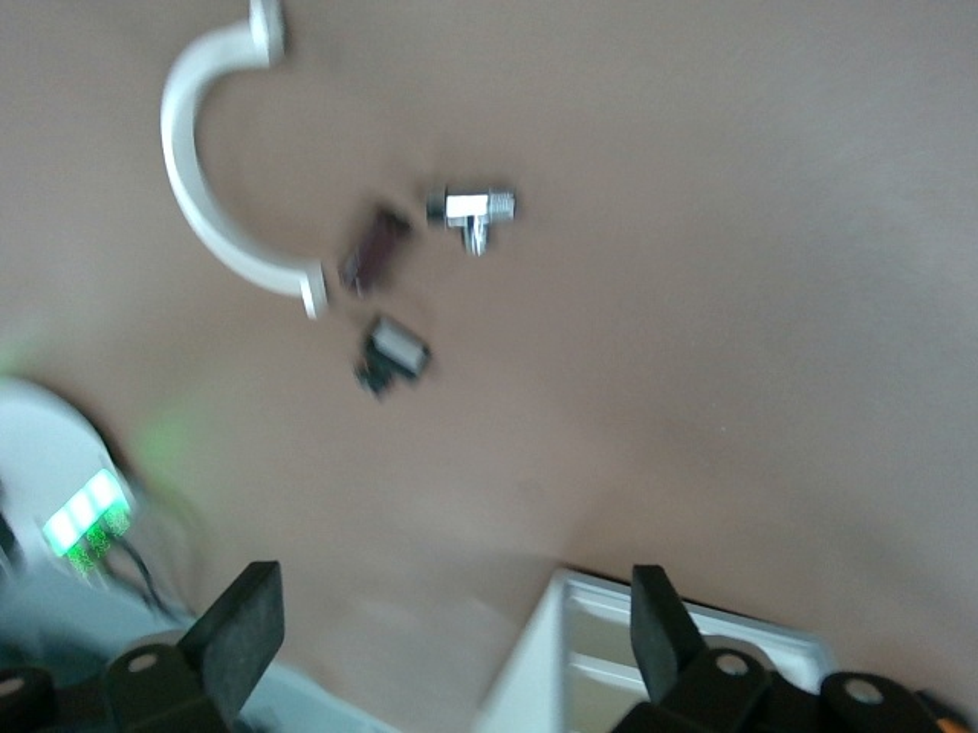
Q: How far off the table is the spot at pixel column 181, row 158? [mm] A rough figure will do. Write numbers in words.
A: sixteen millimetres
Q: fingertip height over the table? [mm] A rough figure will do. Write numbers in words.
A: two hundred eighty-nine millimetres
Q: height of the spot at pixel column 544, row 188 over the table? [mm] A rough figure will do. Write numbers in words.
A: zero millimetres
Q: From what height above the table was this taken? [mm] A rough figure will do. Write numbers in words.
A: three hundred eighty-seven millimetres
